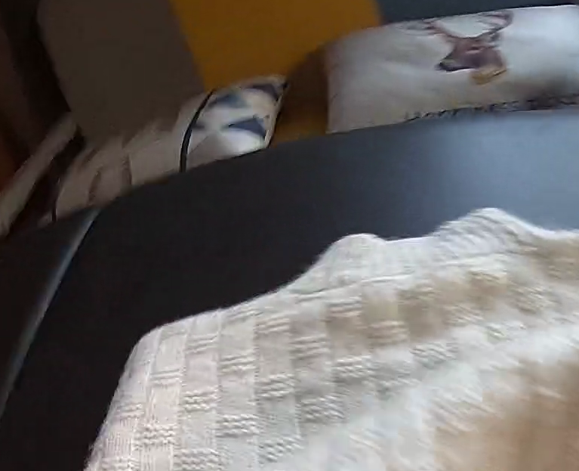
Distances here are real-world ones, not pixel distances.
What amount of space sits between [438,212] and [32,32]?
1.077 m

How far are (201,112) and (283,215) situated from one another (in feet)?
1.665

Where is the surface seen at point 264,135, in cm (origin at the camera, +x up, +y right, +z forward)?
(17.6, -4.6, 80.5)

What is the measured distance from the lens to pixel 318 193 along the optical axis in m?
0.370

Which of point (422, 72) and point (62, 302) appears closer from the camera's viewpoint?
point (62, 302)

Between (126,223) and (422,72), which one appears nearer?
(126,223)

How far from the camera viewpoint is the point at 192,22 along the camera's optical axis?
0.849m

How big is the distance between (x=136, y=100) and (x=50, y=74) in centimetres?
26.7

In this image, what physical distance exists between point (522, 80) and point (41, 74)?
3.361 ft

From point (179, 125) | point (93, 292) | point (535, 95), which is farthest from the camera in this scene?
point (179, 125)

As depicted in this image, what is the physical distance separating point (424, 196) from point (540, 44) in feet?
1.510

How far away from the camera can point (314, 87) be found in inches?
34.69

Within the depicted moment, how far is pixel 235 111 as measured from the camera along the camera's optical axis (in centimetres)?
80.4

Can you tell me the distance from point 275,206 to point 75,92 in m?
0.840

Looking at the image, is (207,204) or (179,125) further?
(179,125)

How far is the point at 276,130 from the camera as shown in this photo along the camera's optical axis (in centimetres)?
85.0

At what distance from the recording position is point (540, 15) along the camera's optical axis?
632 mm

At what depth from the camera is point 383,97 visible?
64.5 cm

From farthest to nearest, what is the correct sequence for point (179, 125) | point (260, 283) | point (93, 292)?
1. point (179, 125)
2. point (93, 292)
3. point (260, 283)

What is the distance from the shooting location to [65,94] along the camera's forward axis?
0.983 metres

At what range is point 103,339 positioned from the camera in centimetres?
34.5

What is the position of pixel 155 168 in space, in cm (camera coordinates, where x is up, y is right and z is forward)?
(11.6, -21.7, 73.8)

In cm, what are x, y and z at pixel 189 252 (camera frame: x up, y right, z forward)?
(-1.2, -8.2, 37.5)
